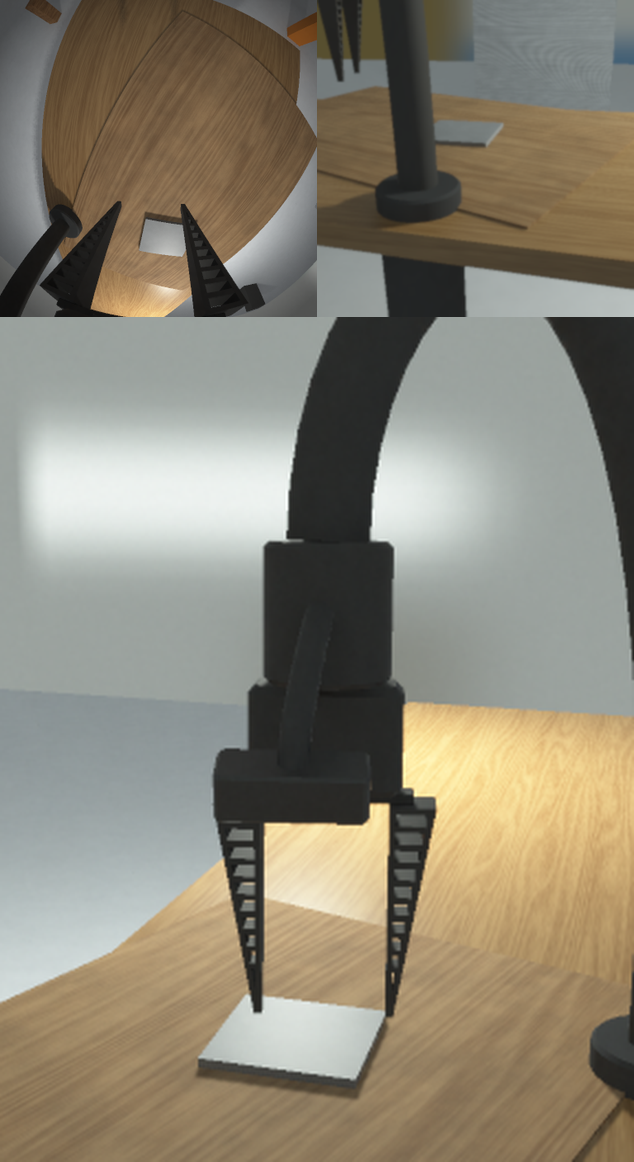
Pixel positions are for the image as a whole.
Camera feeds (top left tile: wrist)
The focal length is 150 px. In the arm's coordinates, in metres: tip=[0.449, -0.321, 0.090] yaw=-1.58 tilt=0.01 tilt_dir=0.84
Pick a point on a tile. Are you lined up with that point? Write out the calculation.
Tile: at (163, 238)
Where the gripper would land: (155, 173)
Offset right in the picture ≈ 0.017 m
Offset up in the picture ≈ -0.146 m
Picture right, in the arm's axes = (cos(yaw), sin(yaw)) = (cos(-1.58), sin(-1.58)) = (-0.009, -1.000)
Picture up, in the arm's axes = (-sin(yaw), cos(yaw)) = (1.000, -0.009)
Move = offset right × picture right + offset up × picture up = 0.017 × (-0.009, -1.000) + (-0.146) × (1.000, -0.009) = (-0.146, -0.016) m
New position = tip + move = (0.449, -0.321) + (-0.146, -0.016) = (0.303, -0.337) m
Distance to move = √((-0.146)² + (-0.016)²) = 0.147 m
Lined up (within 0.02 m)? 0.147 ≥ 0.02, so no
